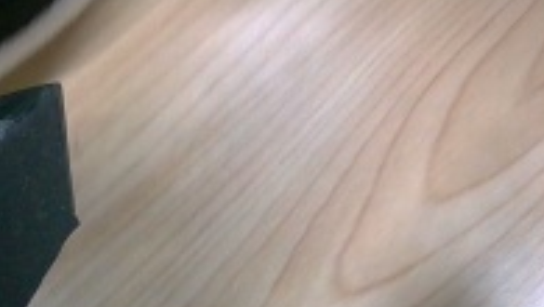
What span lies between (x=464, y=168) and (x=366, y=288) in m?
0.04

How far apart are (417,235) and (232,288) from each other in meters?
0.04

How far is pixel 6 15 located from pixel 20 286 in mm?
44

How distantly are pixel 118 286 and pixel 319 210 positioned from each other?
0.139 ft

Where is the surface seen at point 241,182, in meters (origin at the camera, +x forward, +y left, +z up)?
(0.129, 0.006, -0.006)

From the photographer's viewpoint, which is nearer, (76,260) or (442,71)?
(76,260)

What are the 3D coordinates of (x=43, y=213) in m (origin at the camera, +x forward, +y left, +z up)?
(0.084, 0.031, -0.008)

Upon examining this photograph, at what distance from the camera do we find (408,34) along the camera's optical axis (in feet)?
0.48

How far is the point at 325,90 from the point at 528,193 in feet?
0.16

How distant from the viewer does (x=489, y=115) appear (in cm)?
13.8

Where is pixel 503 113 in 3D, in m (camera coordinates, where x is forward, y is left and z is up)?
(0.139, -0.053, 0.009)

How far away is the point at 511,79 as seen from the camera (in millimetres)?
143

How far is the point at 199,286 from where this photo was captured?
11.9 cm

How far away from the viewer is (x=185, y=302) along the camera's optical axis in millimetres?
118

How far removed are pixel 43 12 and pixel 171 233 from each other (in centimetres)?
4.9

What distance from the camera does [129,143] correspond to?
0.13 meters

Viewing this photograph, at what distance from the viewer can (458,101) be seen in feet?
0.46

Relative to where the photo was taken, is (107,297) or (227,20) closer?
(107,297)

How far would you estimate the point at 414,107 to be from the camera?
0.14 metres

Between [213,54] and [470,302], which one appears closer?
[470,302]

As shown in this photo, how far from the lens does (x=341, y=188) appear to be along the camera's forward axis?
12.9 centimetres
